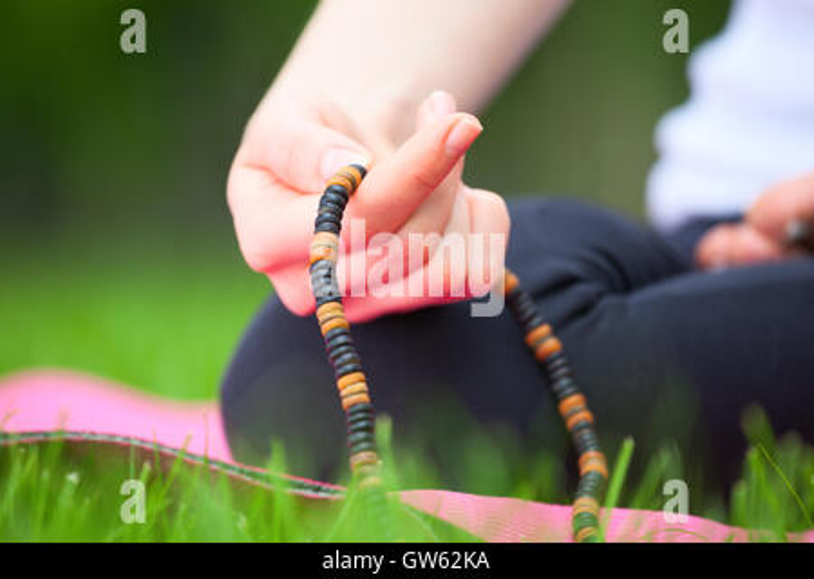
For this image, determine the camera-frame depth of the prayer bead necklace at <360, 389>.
20.8 inches
